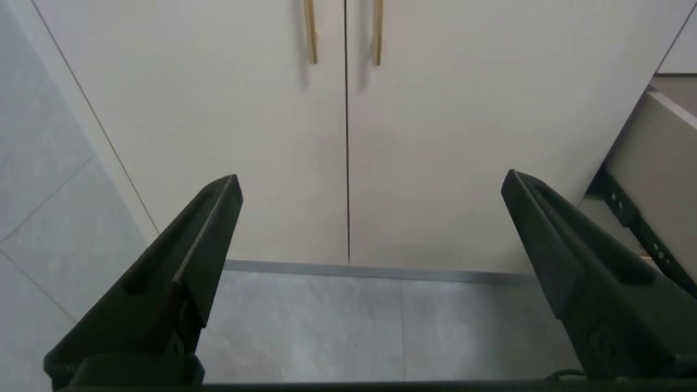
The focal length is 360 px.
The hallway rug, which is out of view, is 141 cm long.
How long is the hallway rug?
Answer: The hallway rug is 141 cm long.
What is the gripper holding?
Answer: The gripper isn't holding anything.
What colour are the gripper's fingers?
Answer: The gripper's fingers are black.
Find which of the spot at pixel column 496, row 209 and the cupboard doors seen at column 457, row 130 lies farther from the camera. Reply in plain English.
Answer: It would be the spot at pixel column 496, row 209.
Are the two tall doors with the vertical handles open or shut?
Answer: They are shut.
